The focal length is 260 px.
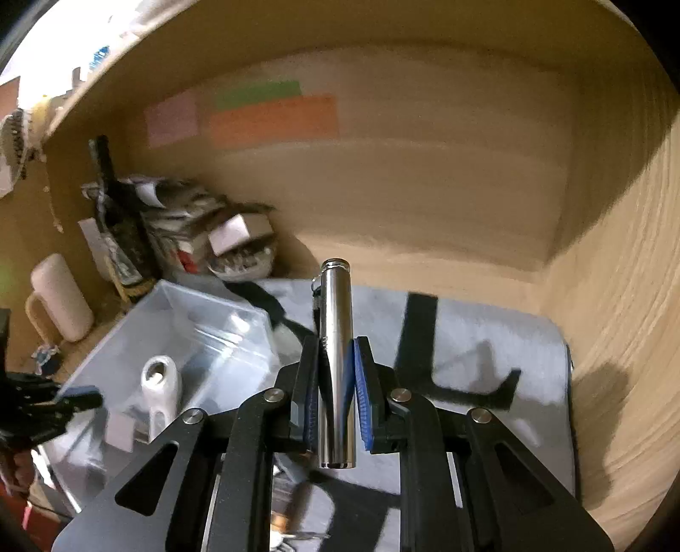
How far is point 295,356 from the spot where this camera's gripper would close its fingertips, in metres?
0.16

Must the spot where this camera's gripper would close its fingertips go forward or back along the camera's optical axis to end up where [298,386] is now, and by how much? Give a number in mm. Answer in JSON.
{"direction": "back", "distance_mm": 47}

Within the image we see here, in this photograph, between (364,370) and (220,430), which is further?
(364,370)

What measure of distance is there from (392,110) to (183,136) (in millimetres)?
346

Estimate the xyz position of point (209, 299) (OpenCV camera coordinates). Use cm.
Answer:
(-12.6, 1.7, 24.7)

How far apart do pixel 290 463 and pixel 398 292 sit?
0.25m

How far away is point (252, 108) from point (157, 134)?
0.736ft

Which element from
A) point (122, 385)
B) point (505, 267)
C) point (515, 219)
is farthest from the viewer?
point (505, 267)

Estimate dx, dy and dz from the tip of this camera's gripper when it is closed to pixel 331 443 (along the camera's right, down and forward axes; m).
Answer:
(-0.002, 0.028, -0.038)

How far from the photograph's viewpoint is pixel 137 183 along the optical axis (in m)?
0.28

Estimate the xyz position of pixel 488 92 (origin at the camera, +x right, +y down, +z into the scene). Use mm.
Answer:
(181, -222, 205)

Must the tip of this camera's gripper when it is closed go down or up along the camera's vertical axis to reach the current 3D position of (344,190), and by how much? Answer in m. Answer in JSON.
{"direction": "up", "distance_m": 0.162}

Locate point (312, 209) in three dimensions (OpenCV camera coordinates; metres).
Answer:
(-0.030, -0.108, 0.373)

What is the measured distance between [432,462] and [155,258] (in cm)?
42.1

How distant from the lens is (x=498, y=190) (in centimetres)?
27.3

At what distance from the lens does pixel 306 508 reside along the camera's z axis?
0.489ft

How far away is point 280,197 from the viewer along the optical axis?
37.6 cm

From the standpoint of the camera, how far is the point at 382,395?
0.255 ft

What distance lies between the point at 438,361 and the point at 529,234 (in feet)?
0.73

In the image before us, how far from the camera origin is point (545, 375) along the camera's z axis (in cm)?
20.5

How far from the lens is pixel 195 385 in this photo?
0.799 feet

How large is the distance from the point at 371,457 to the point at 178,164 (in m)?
0.52

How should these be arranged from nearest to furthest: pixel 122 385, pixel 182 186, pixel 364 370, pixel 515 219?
pixel 364 370 < pixel 122 385 < pixel 515 219 < pixel 182 186

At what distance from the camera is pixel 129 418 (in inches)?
7.79

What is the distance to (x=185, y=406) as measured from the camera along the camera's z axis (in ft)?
0.72

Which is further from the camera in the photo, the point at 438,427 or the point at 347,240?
the point at 347,240

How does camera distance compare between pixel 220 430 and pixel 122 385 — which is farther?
pixel 122 385
